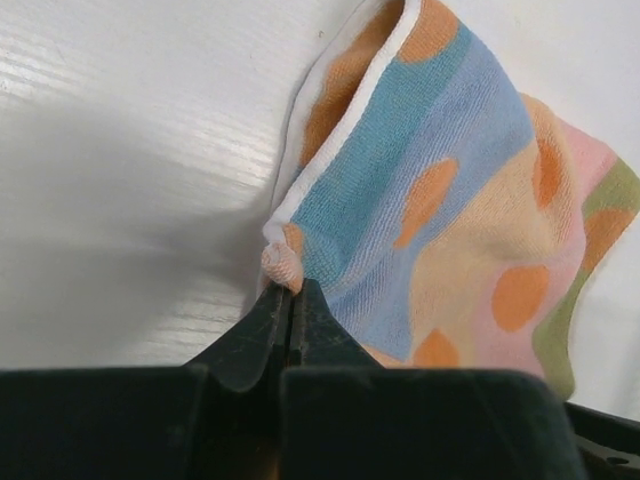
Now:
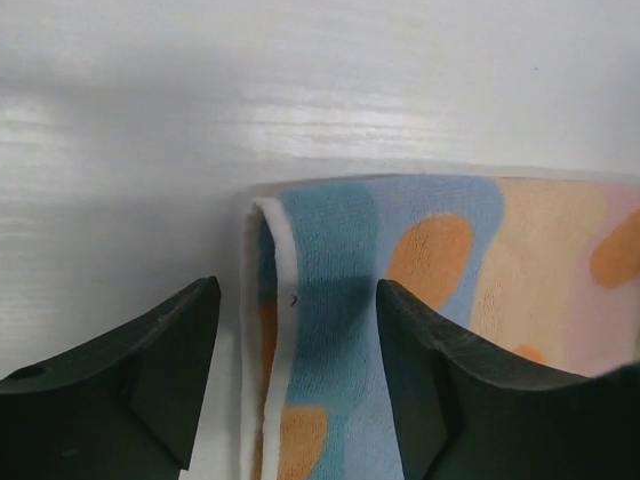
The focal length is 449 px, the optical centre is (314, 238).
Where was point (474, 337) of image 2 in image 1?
on the gripper
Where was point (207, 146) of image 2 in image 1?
out of view
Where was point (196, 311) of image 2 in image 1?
on the gripper
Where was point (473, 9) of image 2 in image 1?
out of view
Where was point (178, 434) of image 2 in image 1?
on the gripper
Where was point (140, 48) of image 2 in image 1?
out of view
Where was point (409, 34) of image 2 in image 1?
out of view
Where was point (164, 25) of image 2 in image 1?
out of view
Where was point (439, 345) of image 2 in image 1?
on the gripper
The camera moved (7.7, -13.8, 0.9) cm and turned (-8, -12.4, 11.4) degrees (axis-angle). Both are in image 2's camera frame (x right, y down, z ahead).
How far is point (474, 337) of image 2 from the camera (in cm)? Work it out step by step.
Same point in image 1: it moves with the camera, so can't triangulate
Depth by eye ≈ 9.4 cm
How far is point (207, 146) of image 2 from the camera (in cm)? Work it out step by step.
Same point in image 1: out of view, so can't triangulate
Depth by eye ≈ 14.0 cm
